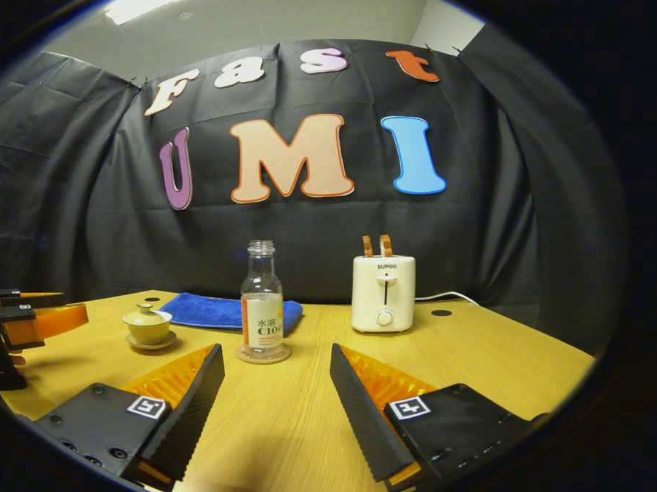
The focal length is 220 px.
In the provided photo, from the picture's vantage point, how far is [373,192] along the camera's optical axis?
24.20 inches

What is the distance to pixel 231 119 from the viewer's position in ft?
1.92

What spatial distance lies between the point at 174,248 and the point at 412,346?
0.80 m

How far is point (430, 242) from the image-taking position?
0.61 m

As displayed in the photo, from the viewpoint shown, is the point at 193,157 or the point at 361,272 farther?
the point at 193,157

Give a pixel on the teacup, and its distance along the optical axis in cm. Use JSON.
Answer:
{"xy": [147, 325], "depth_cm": 23.6}

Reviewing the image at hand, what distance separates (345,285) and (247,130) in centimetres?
64.9

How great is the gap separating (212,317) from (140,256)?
0.54 metres

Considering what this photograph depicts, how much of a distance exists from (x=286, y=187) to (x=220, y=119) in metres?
0.41

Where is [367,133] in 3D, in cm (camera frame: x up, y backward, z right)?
(39.9, -59.0, 14.5)

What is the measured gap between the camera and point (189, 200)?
2.048 feet

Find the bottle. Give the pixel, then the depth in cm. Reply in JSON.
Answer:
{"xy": [262, 301], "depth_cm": 30.0}

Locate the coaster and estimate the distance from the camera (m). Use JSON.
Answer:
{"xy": [263, 355], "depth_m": 0.289}

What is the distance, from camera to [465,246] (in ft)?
1.98

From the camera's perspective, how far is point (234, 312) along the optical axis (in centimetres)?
44.8

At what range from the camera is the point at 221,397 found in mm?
168

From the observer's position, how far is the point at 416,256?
24.32 inches

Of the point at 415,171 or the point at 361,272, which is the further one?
the point at 415,171

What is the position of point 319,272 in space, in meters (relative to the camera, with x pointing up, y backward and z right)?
(-0.089, -0.647, -0.025)

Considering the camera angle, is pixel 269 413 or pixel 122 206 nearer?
pixel 269 413

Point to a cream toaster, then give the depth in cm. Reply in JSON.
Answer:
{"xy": [383, 292], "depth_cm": 41.8}
